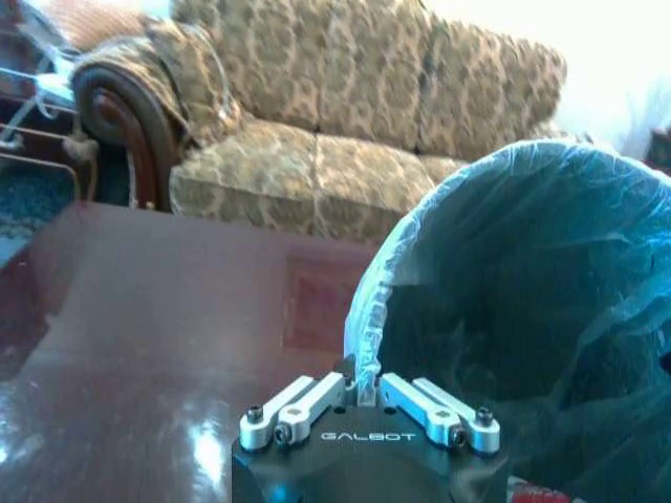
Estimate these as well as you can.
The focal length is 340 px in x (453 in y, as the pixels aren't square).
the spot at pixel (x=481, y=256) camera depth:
0.29 m.
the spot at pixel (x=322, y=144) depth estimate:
1.63 m.
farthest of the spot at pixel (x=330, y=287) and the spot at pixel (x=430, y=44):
The spot at pixel (x=430, y=44).
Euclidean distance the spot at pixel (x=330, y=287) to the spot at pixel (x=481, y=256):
0.52 m.
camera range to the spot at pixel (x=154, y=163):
1.25 m.
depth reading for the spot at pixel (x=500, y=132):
1.82 m.
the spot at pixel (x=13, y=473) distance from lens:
0.40 m.
